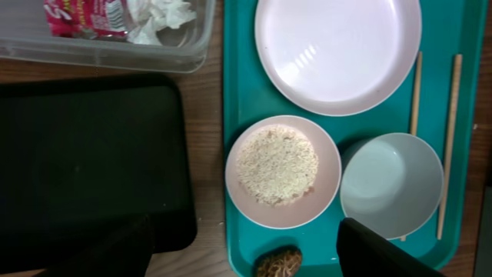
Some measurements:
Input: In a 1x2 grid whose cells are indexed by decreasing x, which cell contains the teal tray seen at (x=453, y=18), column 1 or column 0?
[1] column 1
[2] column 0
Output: 2
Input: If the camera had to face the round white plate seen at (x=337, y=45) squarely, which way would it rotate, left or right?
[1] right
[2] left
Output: 1
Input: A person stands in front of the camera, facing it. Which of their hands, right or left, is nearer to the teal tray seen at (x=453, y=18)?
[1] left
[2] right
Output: 1
